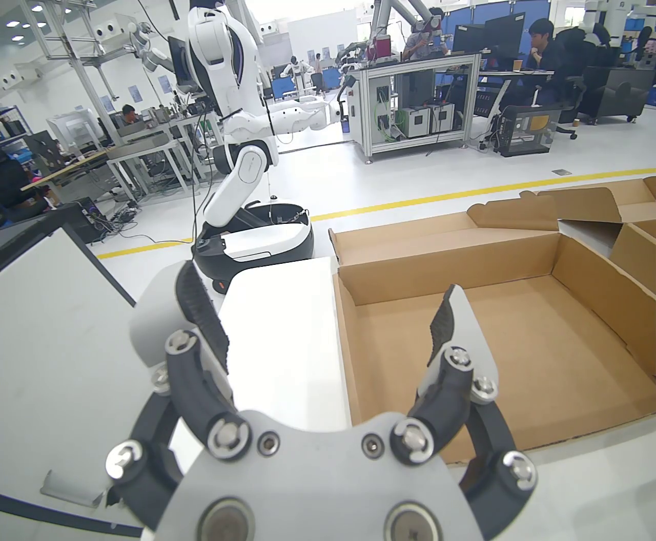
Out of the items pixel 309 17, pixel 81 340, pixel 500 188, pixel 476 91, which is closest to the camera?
pixel 81 340

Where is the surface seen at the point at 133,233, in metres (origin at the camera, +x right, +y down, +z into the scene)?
(-1.958, -0.419, 2.497)

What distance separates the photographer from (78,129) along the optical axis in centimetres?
276.1

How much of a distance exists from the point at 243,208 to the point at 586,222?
63.94 inches

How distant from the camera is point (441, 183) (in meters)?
2.163

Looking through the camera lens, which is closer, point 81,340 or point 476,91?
point 81,340

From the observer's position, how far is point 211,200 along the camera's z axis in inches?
51.03

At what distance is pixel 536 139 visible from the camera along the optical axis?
235.3cm

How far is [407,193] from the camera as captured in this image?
212.4 cm

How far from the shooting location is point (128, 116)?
11.036 feet

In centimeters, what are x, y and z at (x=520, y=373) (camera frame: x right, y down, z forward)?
(21.1, 10.5, 24.6)

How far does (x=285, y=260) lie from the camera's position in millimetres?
1335

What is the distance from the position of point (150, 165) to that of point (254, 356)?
13.939ft

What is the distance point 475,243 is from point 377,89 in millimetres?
2861

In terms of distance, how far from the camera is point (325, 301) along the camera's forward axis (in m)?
0.392

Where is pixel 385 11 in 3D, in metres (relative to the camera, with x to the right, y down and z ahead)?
(0.673, -2.691, 2.317)

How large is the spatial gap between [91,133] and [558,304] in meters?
4.495

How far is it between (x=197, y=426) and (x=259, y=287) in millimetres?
374

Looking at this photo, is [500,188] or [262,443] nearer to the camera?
[262,443]

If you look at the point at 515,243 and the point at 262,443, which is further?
the point at 515,243

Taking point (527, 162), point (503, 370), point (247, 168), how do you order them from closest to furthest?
point (503, 370) → point (247, 168) → point (527, 162)

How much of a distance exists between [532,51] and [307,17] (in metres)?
3.640

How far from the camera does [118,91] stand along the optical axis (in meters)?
3.993
